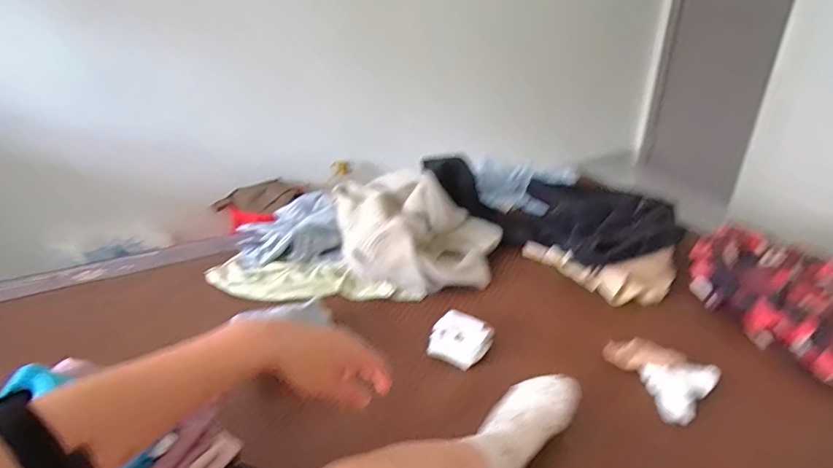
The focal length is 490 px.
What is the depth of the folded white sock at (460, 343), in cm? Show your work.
Endpoints: (432, 326), (488, 351)
Actual span: about 10.3 cm
Span in the image = sqrt((488 - 432)^2 + (351 - 326)^2) = 61 px
Distance = focal length * actual span / span in the image = 490 * 10.3 / 61 = 82.7 cm
